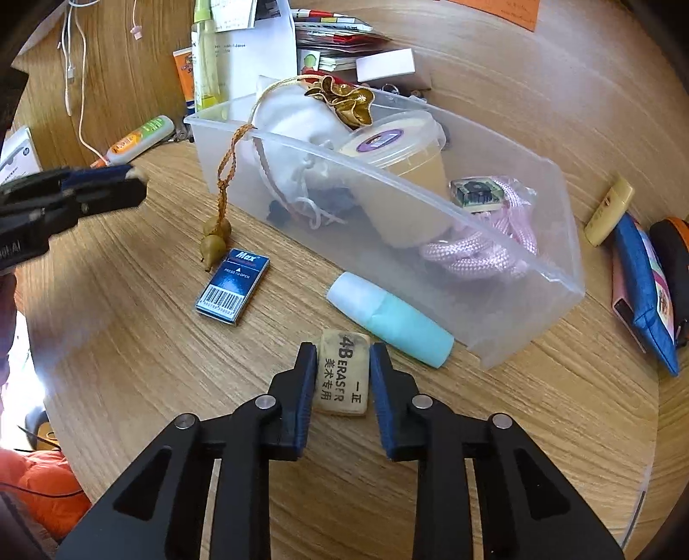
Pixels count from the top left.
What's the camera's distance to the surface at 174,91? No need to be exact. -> Around 28 cm.
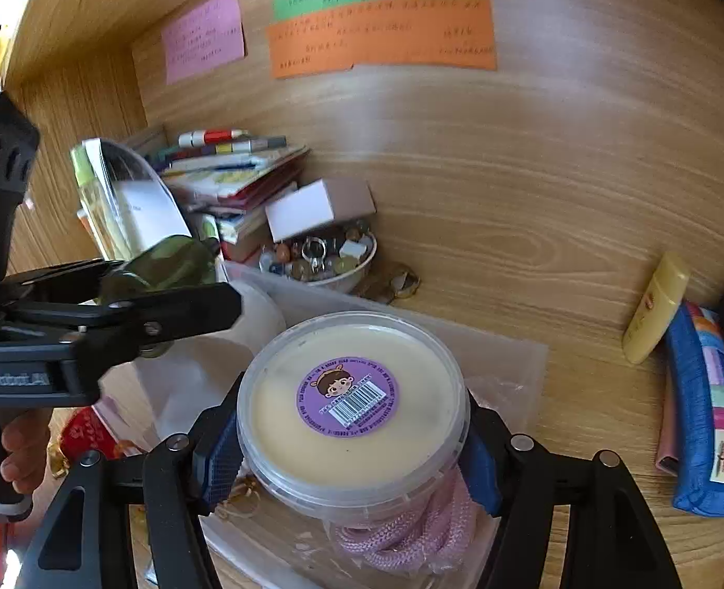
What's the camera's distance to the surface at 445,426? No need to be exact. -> Around 8 cm.
